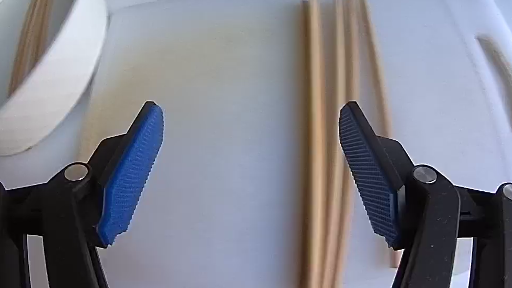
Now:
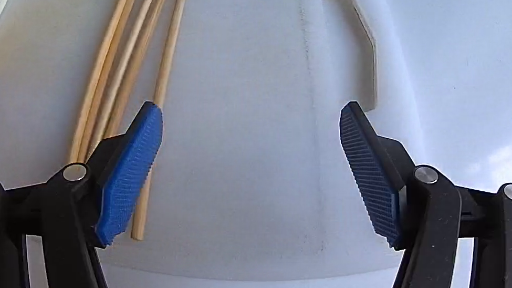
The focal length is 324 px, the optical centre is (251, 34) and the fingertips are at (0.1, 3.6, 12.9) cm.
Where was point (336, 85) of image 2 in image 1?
[503, 118]
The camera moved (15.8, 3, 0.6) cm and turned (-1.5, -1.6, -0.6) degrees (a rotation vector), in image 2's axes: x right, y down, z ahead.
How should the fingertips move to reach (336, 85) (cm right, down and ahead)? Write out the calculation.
In image 1: (503, 118)
Lens distortion: too large to triangulate
Depth ≈ 18.6 cm
Right of the camera ≈ 5.1 cm
Down from the camera ≈ 3.1 cm
From the fingertips = (right, down, depth) - fingertips = (5.1, 3.1, 18.6) - (0.1, 3.6, 12.9) = (5.0, -0.5, 5.7) cm
Would closing now pinch that exact spot? no
